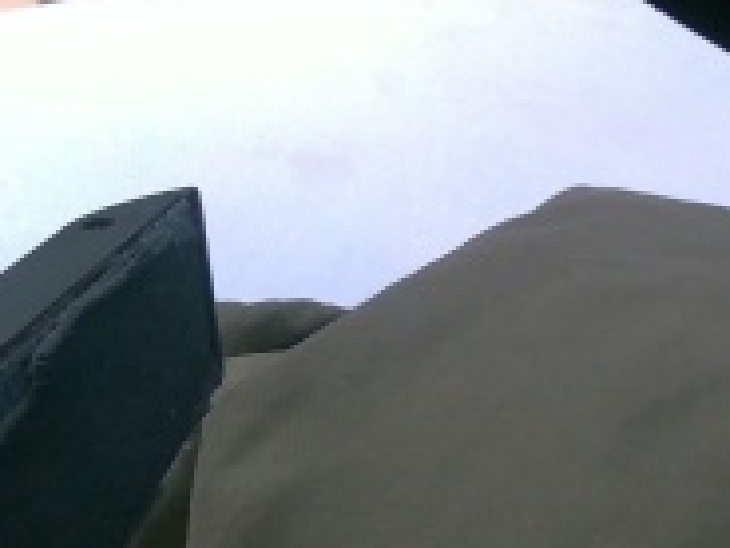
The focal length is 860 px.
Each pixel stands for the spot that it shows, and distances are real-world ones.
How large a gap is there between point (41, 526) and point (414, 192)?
10.22 inches

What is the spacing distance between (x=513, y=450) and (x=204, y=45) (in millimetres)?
298

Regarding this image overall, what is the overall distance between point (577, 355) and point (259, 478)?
48 mm

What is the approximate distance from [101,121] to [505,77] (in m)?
0.168

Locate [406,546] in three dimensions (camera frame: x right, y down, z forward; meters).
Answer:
(0.005, 0.032, 0.105)

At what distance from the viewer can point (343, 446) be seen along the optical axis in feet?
0.405

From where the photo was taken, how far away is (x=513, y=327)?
0.441ft

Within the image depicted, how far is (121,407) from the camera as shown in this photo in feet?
0.251

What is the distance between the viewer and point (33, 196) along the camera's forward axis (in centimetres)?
29.7

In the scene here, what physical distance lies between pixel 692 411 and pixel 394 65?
0.950 feet

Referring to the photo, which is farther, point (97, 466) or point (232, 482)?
point (232, 482)

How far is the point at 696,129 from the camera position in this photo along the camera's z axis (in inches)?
14.63

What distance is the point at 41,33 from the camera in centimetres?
36.2

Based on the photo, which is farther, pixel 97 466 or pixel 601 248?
pixel 601 248

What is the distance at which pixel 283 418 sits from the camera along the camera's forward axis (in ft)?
0.437

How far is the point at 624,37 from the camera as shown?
423 millimetres

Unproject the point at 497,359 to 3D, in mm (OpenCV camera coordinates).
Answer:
(20, 13, 129)

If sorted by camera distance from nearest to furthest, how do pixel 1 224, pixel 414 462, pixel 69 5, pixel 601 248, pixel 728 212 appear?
pixel 414 462, pixel 601 248, pixel 728 212, pixel 1 224, pixel 69 5

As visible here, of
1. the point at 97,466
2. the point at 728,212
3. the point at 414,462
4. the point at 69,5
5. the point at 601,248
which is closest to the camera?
the point at 97,466

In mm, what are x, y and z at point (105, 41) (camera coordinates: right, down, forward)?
(-100, -93, 363)

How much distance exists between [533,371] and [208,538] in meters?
0.051

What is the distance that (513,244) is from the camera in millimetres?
161

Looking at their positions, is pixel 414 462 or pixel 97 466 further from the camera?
pixel 414 462
